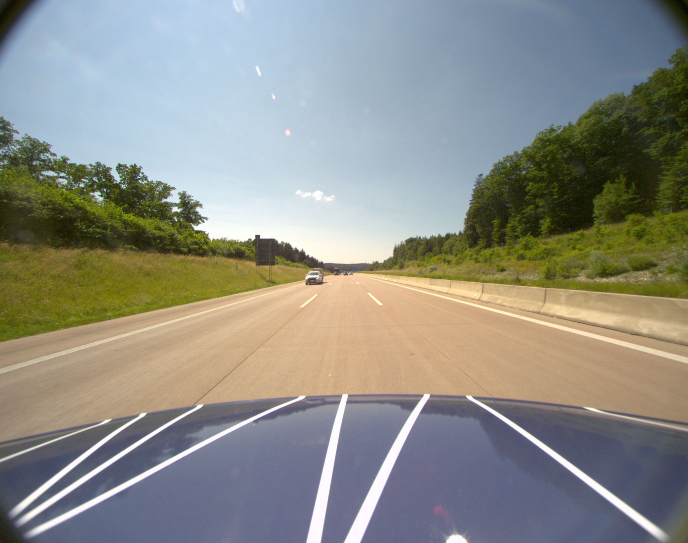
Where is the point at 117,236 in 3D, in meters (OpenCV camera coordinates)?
(-18.99, -3.12, 20.12)

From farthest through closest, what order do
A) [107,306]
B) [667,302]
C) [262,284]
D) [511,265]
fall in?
1. [511,265]
2. [262,284]
3. [107,306]
4. [667,302]

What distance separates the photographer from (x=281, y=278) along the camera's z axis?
44.8m

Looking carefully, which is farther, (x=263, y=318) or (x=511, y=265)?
(x=511, y=265)

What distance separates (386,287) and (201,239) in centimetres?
2636

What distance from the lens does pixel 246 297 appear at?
17224mm

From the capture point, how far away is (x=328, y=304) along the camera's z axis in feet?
39.3

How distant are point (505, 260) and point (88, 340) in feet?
209

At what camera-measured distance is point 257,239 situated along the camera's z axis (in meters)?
39.8

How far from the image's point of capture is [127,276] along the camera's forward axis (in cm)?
1631

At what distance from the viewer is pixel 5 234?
13244mm

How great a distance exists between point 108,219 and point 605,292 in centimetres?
3004

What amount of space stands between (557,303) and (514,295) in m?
1.78

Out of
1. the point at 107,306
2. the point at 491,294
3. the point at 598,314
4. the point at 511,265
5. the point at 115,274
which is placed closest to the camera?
the point at 598,314

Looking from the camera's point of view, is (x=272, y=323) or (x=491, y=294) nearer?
(x=272, y=323)

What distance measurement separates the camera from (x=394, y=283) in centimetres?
2799

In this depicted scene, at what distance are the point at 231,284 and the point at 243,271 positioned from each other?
6.66m

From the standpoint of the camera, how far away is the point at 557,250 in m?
42.9

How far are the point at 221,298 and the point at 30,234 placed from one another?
39.4ft

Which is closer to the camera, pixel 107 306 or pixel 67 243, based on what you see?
pixel 107 306

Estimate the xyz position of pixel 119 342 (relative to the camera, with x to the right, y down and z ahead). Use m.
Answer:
(-5.87, 1.76, 6.27)

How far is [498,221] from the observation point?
78432 mm

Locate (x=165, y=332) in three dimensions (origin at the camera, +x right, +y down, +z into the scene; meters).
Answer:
(-5.39, 1.75, 7.24)
